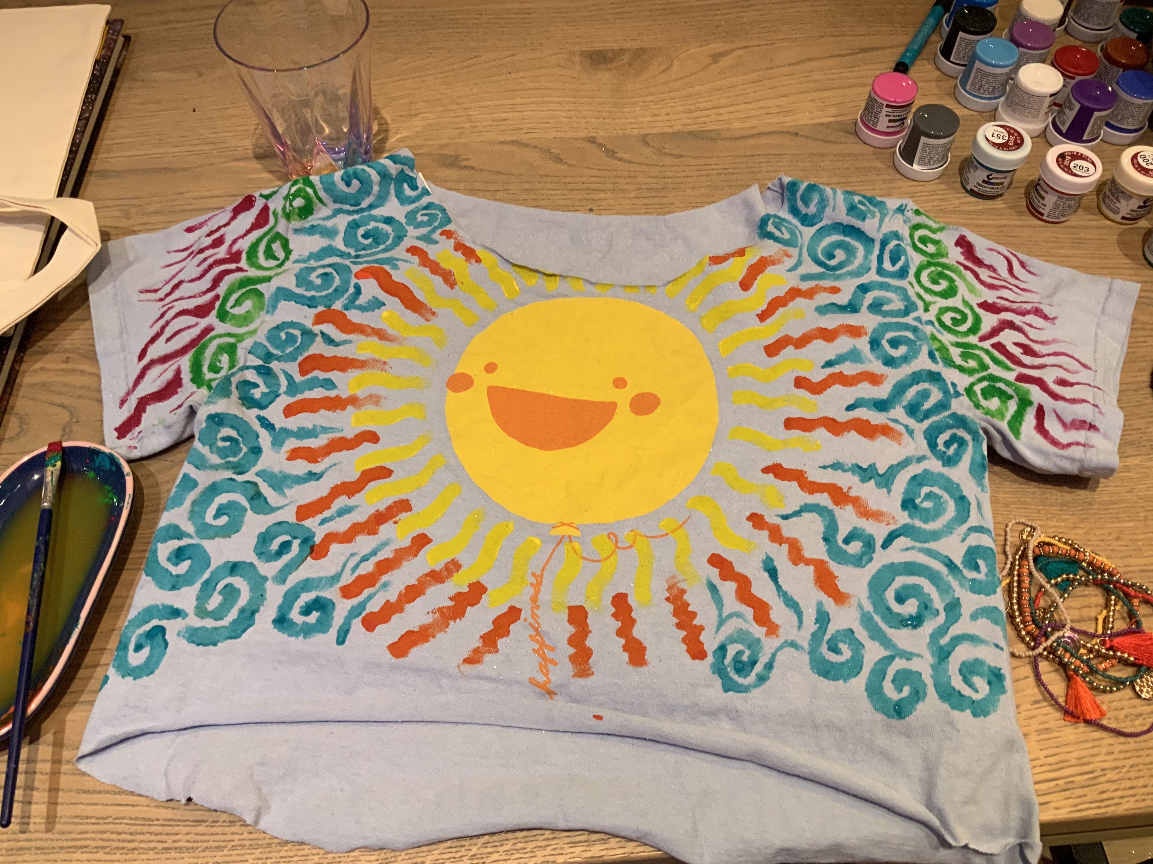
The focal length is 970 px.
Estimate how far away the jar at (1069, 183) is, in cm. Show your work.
Opposite edges: (1082, 146), (1045, 221)
Actual size ≈ 7.0 cm
Size in the image = √((1082 − 1045)² + (221 − 146)²) = 84 px
Depth = focal length × actual size / size in the image = 970 × 7.0 / 84 = 80.8 cm
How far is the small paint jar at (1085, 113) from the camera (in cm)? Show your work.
Opposite edges: (1095, 79), (1068, 143)
Actual size ≈ 6.1 cm
Size in the image = √((1095 − 1068)² + (143 − 79)²) = 69 px
Depth = focal length × actual size / size in the image = 970 × 6.1 / 69 = 85.8 cm
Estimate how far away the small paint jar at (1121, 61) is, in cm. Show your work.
Opposite edges: (1099, 59), (1148, 59)
Actual size ≈ 4.5 cm
Size in the image = 1148 − 1099 = 49 px
Depth = focal length × actual size / size in the image = 970 × 4.5 / 49 = 89.1 cm
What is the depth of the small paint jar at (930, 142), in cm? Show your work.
Opposite edges: (940, 104), (913, 180)
Actual size ≈ 6.9 cm
Size in the image = √((940 − 913)² + (180 − 104)²) = 81 px
Depth = focal length × actual size / size in the image = 970 × 6.9 / 81 = 82.6 cm
